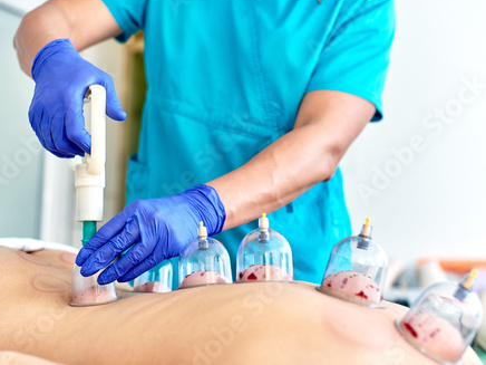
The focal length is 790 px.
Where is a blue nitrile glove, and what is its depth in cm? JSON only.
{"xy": [151, 233], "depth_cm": 89.7}
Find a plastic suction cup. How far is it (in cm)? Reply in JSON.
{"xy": [357, 270], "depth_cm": 81.8}
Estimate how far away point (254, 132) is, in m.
1.144
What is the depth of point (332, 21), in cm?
110.9
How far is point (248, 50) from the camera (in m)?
1.148
